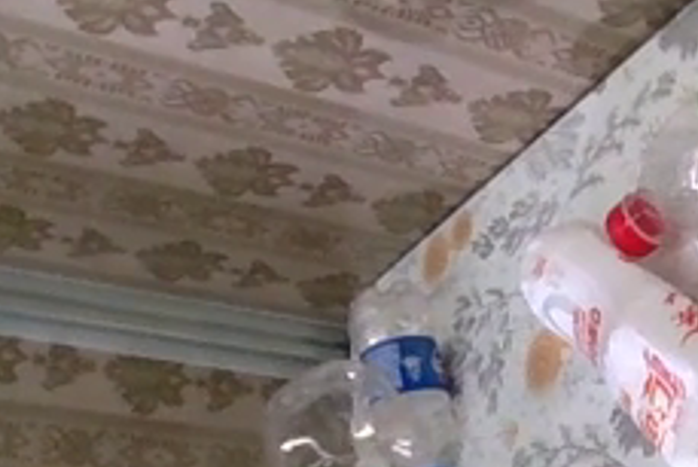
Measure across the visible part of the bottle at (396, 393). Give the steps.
Actual span ≈ 6.1 cm
Edges: (359, 395), (448, 392)
Span in pixels = √((448 − 359)² + (395 − 392)²) = 89 px
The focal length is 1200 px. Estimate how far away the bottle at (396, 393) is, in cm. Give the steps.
Depth = focal length × actual span ÷ span in pixels = 1200 × 6.1 ÷ 89 = 82.2 cm
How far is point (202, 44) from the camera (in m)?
0.706
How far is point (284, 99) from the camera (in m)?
0.761
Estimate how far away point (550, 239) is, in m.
0.677
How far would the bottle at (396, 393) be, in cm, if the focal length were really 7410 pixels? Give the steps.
Depth = focal length × actual span ÷ span in pixels = 7410 × 6.1 ÷ 89 = 507.9 cm
